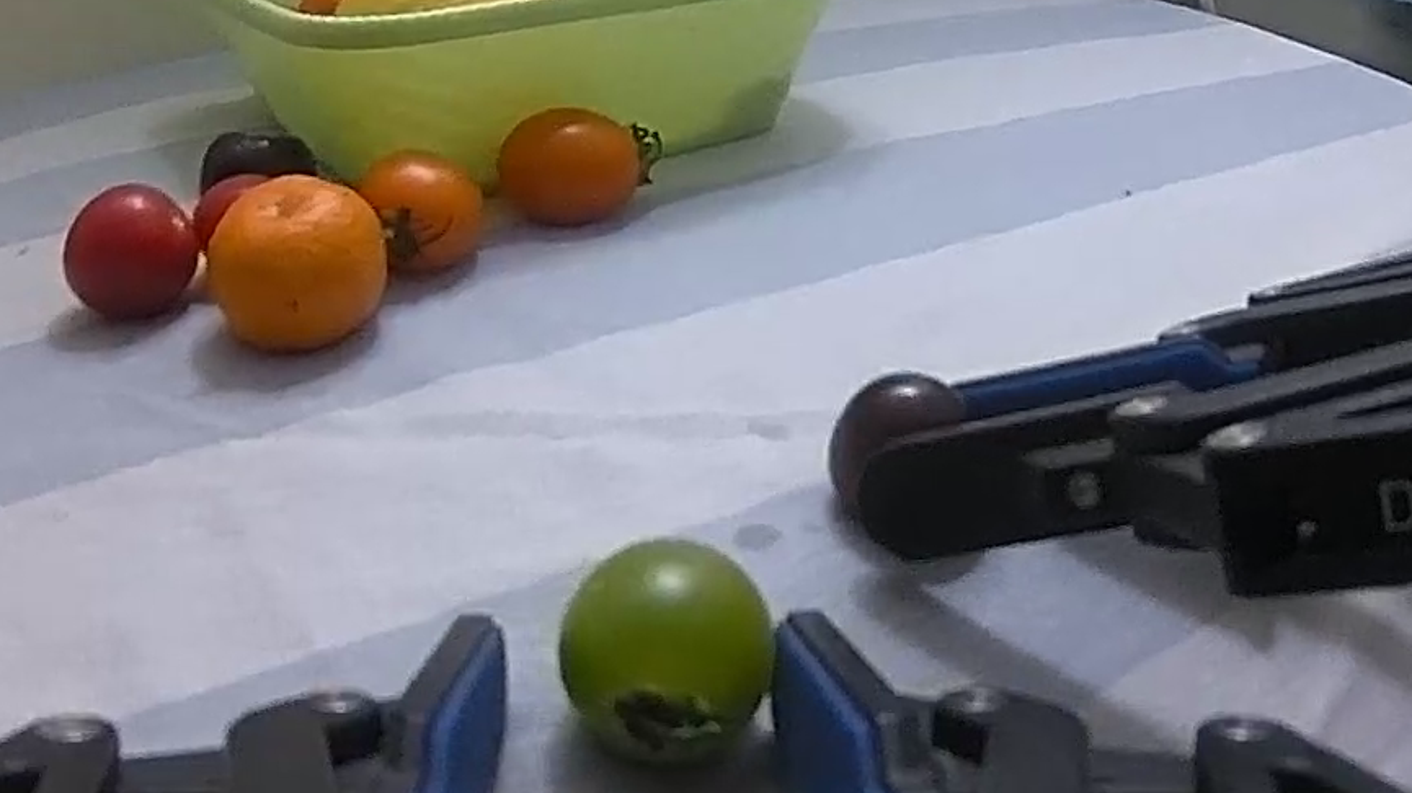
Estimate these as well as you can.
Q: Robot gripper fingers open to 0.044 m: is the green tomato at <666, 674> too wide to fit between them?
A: No
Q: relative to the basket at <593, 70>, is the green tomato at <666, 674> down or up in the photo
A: Down
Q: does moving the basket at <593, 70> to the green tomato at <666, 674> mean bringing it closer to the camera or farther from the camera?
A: Closer
